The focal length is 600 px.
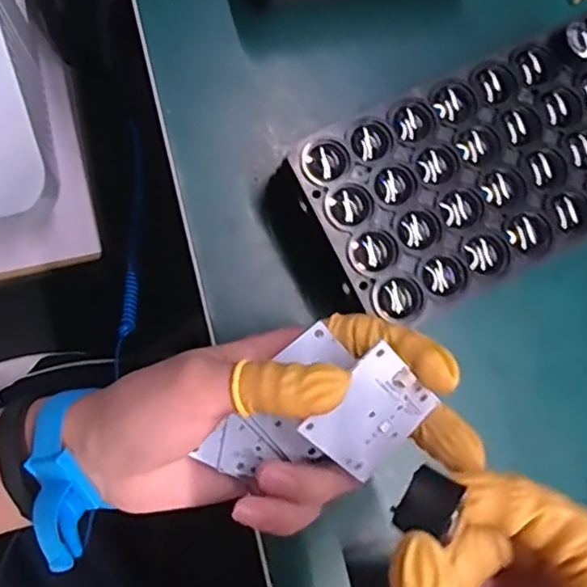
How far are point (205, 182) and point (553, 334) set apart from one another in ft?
0.718

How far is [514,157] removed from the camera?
0.303m

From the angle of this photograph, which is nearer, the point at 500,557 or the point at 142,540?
the point at 500,557

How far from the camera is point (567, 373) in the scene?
377 mm

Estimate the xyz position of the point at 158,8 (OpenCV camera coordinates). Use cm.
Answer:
(-7.9, -16.8, 32.7)

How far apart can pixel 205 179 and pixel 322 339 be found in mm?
141

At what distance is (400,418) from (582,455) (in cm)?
16.2

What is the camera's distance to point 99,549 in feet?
1.599

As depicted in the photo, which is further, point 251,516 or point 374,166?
point 374,166

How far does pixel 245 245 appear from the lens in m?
0.348

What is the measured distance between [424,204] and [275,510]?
5.91 inches

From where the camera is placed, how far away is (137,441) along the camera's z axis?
24.0 cm

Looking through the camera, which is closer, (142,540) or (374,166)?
(374,166)

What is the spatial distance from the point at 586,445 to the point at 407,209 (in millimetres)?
171

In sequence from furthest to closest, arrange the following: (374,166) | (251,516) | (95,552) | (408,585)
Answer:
(95,552), (374,166), (251,516), (408,585)

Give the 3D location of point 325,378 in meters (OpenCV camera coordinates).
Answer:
(0.009, 0.027, 0.218)

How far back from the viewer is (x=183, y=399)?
0.232 metres

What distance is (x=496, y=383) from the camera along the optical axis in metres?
0.374

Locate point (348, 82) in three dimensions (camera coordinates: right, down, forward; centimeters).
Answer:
(3.3, -13.2, 36.6)

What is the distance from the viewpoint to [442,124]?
0.296 meters

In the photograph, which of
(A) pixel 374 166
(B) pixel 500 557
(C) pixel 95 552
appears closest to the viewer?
(B) pixel 500 557

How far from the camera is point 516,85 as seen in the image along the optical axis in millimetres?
303
